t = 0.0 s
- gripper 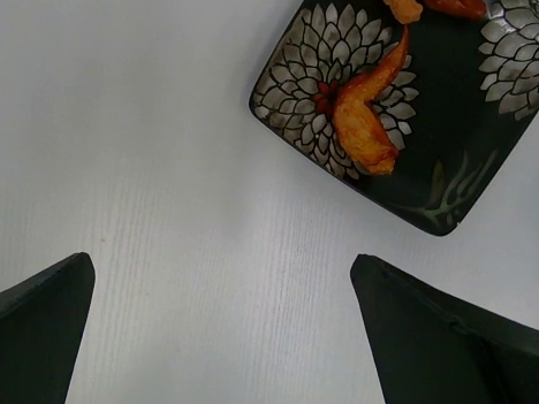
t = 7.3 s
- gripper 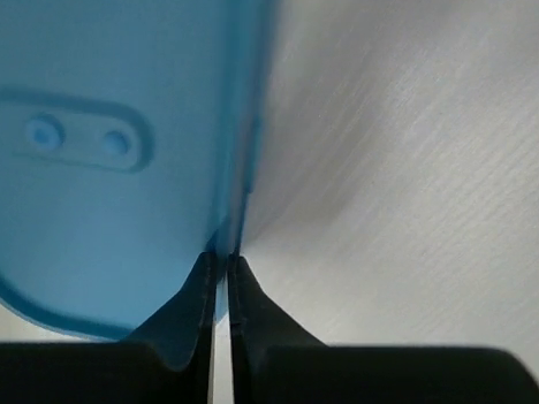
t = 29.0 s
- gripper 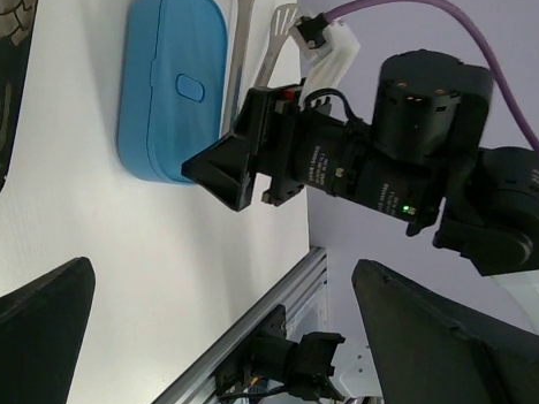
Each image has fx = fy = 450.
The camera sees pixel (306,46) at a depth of 33.9 centimeters.
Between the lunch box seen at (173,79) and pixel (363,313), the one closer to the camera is pixel (363,313).
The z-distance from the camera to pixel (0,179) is 28.9 centimeters.
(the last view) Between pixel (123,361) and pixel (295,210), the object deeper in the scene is pixel (295,210).
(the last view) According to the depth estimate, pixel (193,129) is 44.2 centimeters from the camera.
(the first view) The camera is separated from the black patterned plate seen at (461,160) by 36.7 centimeters.
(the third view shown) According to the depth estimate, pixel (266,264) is 70.9 centimeters from the camera.
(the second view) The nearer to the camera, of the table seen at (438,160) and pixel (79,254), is the table seen at (438,160).
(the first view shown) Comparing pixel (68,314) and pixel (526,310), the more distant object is pixel (526,310).
